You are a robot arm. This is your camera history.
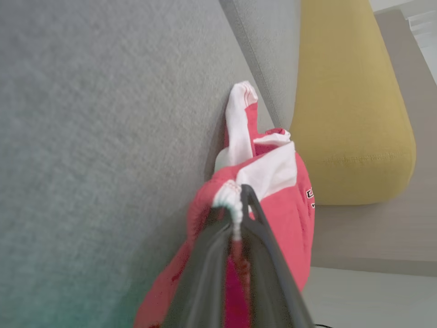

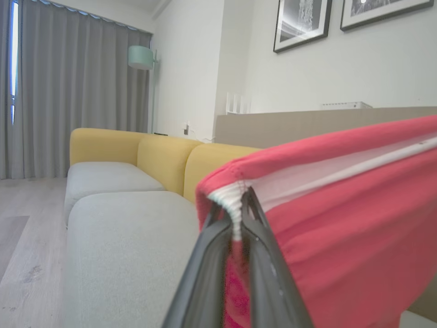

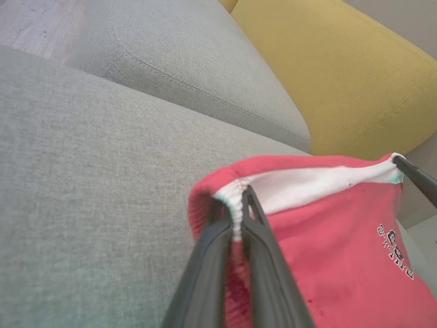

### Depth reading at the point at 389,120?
~56.6 cm

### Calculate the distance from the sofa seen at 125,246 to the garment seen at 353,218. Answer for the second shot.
~68.3 cm

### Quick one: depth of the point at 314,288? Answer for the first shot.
~78.1 cm

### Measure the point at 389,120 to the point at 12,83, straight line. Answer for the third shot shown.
~73.0 cm

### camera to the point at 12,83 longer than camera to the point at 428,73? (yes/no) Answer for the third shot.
no

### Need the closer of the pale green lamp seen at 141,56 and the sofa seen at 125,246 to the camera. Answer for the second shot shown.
the sofa

